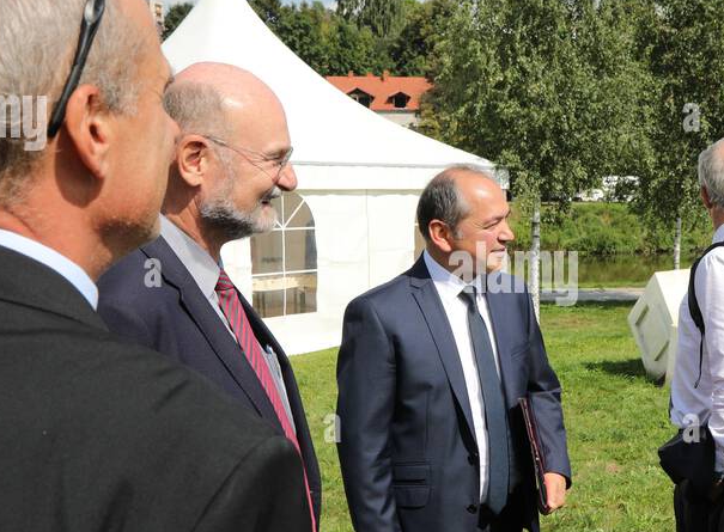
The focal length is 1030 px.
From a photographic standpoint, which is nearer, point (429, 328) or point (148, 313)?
point (148, 313)

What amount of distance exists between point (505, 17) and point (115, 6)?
2723 centimetres

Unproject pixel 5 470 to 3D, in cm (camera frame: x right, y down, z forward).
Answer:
(-34, 20, 105)

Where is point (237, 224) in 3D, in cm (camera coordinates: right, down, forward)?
(-33, -11, 286)

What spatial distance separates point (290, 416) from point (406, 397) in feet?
3.24

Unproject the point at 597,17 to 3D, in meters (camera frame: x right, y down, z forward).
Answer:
(6.34, -6.69, 27.60)

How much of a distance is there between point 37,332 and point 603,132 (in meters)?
27.1

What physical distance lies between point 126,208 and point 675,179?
28901 mm

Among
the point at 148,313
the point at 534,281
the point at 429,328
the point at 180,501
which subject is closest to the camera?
the point at 180,501

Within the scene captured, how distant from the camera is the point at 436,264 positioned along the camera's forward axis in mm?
3903

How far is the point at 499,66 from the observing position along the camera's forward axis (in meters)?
27.7

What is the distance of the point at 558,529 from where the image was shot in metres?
7.22

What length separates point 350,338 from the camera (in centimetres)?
379

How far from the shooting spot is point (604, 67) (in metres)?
27.4

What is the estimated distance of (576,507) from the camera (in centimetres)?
773

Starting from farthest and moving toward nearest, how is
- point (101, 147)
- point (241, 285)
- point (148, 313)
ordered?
point (241, 285), point (148, 313), point (101, 147)

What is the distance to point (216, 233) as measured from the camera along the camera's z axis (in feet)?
9.41

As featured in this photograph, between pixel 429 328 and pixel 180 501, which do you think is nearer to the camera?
pixel 180 501

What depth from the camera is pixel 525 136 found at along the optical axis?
2754 centimetres

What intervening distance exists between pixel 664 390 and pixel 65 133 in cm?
1179

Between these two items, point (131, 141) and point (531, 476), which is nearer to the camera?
point (131, 141)

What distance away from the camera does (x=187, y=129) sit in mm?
2885

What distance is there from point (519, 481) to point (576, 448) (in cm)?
599
